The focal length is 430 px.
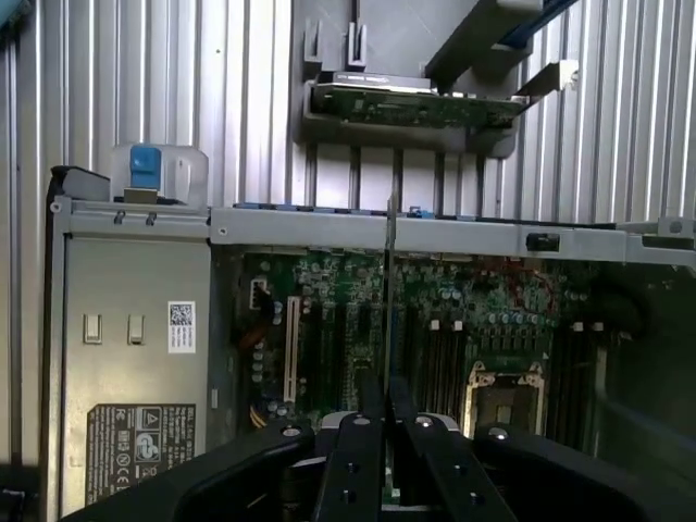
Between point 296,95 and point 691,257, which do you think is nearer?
point 691,257

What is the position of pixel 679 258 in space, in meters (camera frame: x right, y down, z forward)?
(0.203, -0.005, 0.259)

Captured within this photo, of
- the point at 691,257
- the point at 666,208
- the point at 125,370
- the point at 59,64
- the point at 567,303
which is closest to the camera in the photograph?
the point at 125,370

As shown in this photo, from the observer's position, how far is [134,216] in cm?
20.0

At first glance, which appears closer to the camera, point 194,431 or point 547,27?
point 194,431

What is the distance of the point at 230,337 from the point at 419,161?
0.746ft

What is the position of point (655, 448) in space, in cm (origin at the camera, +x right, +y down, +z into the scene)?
(24.8, 14.7, 34.1)

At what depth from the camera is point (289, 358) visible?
35.3 cm

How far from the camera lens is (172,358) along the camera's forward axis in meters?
0.208

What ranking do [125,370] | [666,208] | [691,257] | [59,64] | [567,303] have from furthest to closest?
[666,208]
[567,303]
[59,64]
[691,257]
[125,370]

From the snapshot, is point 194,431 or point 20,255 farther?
point 20,255

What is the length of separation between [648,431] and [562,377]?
2.97 inches

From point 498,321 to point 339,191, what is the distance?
0.185 metres

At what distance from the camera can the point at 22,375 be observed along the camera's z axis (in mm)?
350

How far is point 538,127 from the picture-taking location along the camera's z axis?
16.06 inches

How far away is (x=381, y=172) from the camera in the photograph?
387mm

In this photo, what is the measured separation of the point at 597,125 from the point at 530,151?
77 mm

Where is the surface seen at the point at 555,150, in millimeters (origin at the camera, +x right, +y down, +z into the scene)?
(201, -112, 411)

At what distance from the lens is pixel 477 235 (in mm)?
223

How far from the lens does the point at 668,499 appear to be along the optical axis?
74 millimetres

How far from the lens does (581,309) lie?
0.399 meters

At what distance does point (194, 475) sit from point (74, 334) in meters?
0.155

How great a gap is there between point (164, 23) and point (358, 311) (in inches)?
11.50
